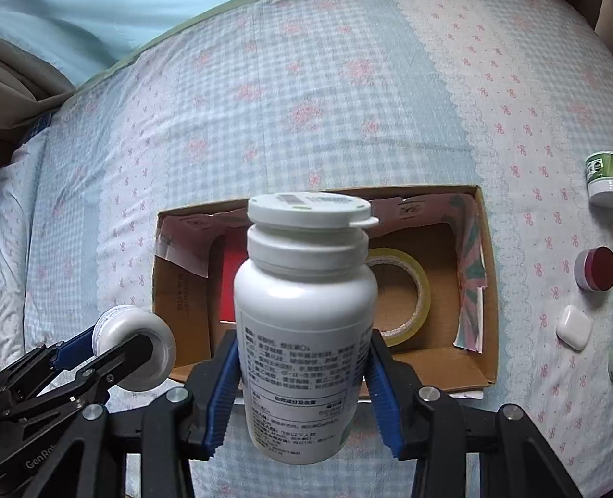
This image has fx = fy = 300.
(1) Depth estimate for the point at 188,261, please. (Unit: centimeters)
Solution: 32.0 cm
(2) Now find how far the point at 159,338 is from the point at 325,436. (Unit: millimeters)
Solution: 132 mm
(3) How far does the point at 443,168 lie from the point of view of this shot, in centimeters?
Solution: 31.8 cm
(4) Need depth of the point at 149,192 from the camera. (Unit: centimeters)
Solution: 42.4 cm
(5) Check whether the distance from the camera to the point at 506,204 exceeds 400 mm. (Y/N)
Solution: N
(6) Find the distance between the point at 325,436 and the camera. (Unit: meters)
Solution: 0.096 m
